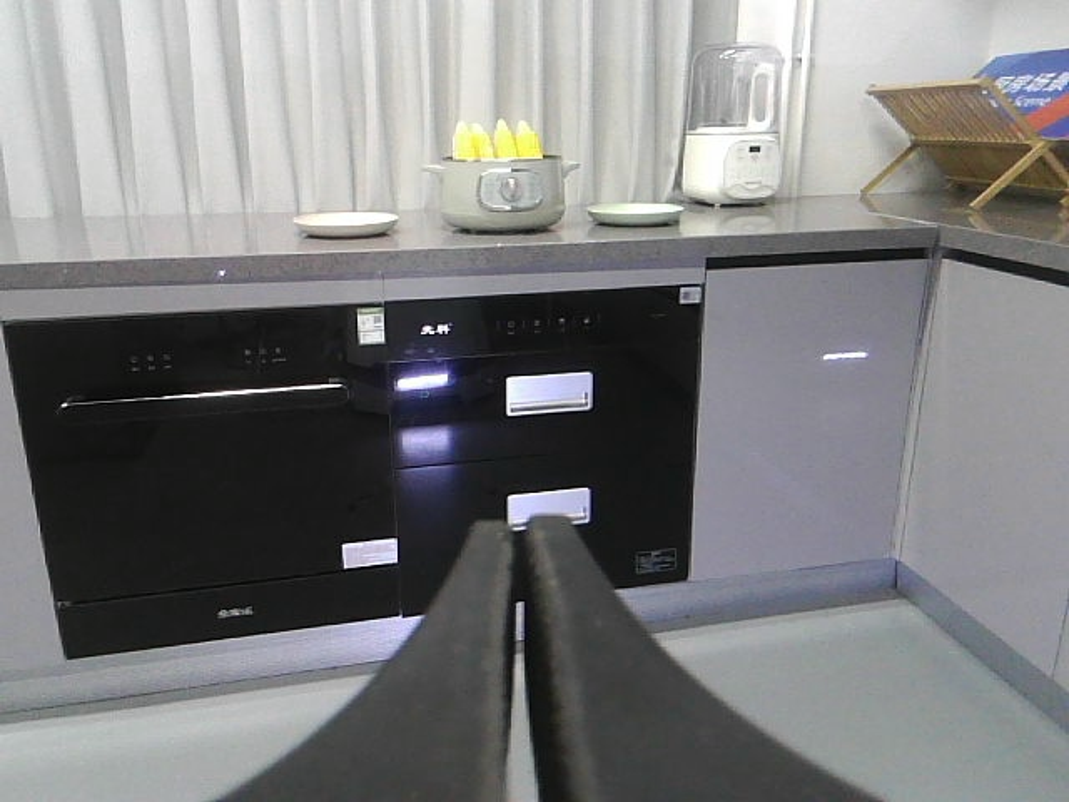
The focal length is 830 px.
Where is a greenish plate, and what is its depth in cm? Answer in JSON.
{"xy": [635, 213], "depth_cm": 164.2}
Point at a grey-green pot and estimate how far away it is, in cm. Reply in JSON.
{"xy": [503, 194], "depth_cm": 159.9}
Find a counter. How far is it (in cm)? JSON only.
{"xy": [184, 251], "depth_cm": 137.3}
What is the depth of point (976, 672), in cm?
156.6
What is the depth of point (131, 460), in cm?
138.6
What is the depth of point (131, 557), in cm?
143.7
